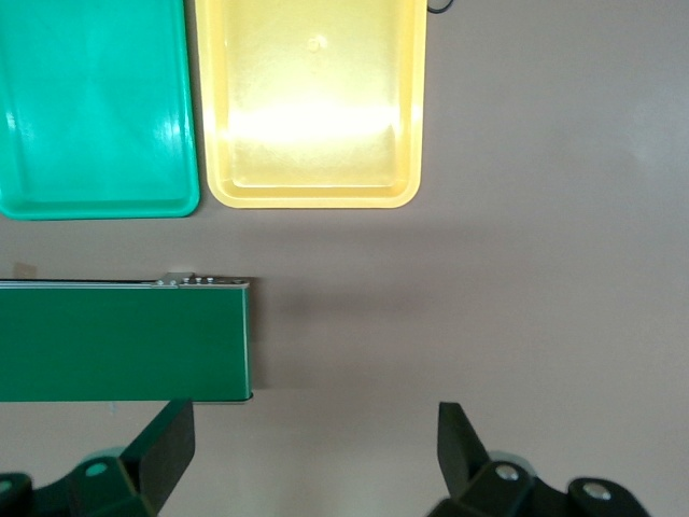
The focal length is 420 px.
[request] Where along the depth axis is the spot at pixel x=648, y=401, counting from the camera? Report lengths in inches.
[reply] 25.0 inches
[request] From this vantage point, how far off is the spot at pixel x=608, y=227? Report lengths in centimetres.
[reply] 57.4 centimetres
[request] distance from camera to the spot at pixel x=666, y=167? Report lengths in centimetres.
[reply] 56.0 centimetres
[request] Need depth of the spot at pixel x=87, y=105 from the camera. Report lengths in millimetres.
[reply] 512 millimetres
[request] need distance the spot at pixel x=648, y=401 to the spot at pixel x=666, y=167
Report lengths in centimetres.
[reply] 35.3 centimetres
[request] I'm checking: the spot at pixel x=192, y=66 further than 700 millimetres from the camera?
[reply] No
